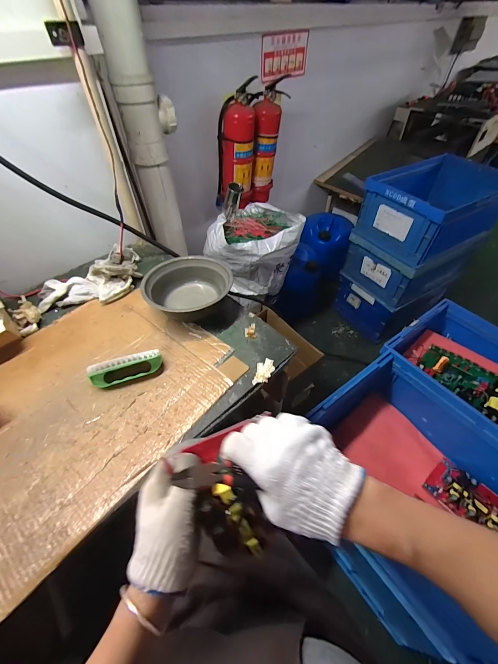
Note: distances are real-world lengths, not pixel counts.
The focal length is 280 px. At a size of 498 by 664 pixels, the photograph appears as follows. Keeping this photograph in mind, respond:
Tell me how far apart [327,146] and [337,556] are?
6.634 feet

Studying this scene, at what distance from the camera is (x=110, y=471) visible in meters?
0.414

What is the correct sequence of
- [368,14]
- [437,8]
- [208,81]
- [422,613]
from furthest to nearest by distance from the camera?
[437,8] > [368,14] > [208,81] > [422,613]

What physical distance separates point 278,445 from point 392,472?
69.4 centimetres

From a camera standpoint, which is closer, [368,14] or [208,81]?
[208,81]

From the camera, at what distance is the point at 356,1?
1.295m

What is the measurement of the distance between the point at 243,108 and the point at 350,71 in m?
0.938

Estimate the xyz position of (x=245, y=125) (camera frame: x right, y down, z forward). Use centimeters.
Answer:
(-1.5, -80.1, 109.2)

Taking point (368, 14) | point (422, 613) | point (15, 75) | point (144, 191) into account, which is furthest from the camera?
point (368, 14)

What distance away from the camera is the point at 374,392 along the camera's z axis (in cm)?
84.3

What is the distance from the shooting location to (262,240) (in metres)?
0.973

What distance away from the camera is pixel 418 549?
8.95 inches

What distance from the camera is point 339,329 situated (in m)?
1.603

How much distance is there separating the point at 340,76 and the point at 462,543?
1994mm

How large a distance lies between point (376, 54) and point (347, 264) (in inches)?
48.13

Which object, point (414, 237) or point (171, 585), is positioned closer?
point (171, 585)

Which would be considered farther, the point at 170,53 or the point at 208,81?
the point at 208,81

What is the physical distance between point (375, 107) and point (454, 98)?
42.5 cm

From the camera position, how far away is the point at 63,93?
2.008 feet

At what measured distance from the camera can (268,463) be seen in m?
0.240

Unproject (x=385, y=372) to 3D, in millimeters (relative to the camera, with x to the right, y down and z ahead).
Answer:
(402, 120, 829)

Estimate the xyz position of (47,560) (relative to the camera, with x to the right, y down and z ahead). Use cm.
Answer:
(-24.6, 27.9, 34.5)

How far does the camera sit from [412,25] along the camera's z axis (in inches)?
63.76
